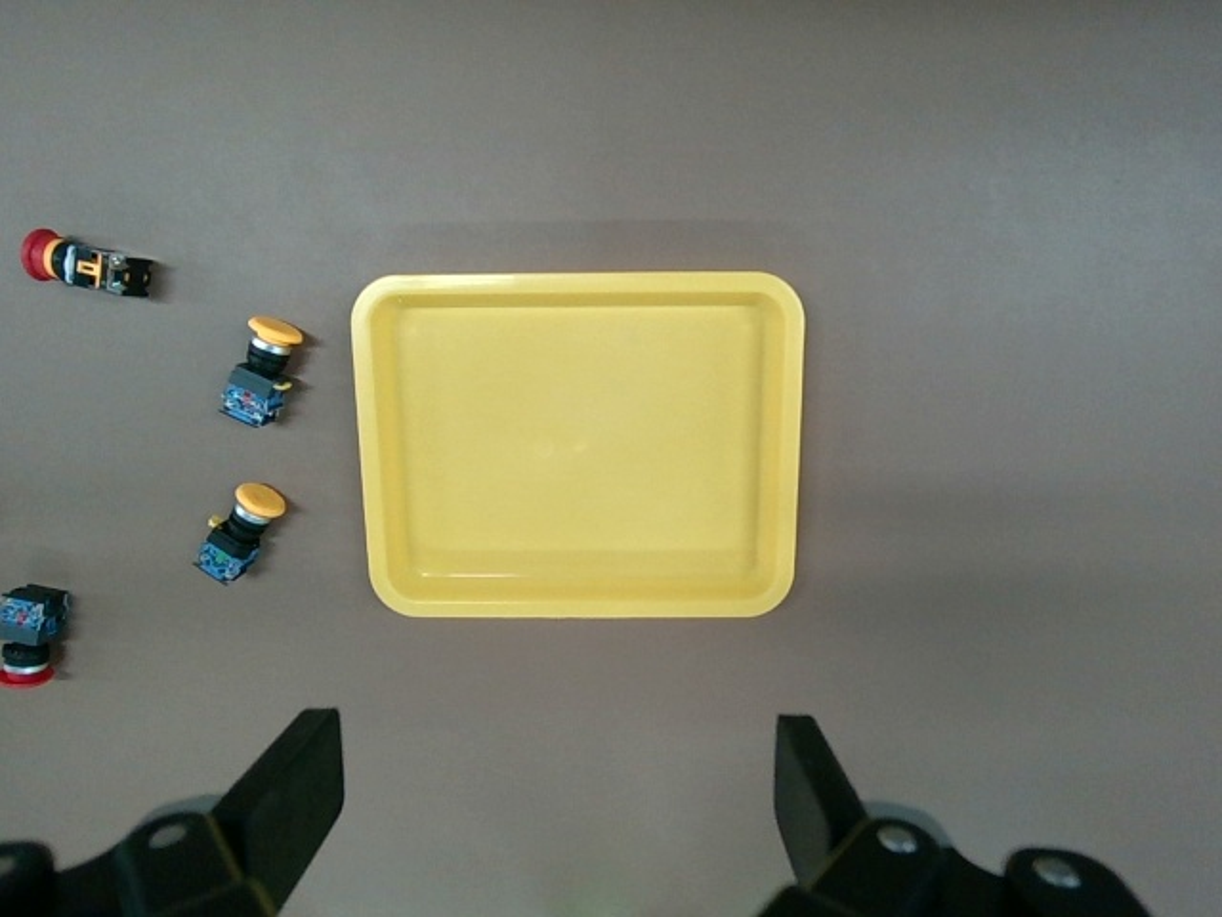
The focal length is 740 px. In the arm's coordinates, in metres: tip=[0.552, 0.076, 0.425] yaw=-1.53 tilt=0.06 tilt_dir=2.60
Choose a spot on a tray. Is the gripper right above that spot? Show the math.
Tray: at (579, 438)
Spot straight below the gripper: (613, 447)
Offset right in the picture ≈ -0.028 m
Offset up in the picture ≈ 0.007 m
Picture right, in the arm's axes = (cos(yaw), sin(yaw)) = (cos(-1.53), sin(-1.53)) = (0.041, -0.999)
Picture up, in the arm's axes = (-sin(yaw), cos(yaw)) = (0.999, 0.041)
Move = offset right × picture right + offset up × picture up = -0.028 × (0.041, -0.999) + 0.007 × (0.999, 0.041) = (0.006, 0.028) m
Target = tip + move = (0.552, 0.076) + (0.006, 0.028) = (0.558, 0.104) m
Distance to move = √(0.006² + 0.028²) = 0.029 m
Lined up (within 0.02 m)? 0.029 ≥ 0.02, so no
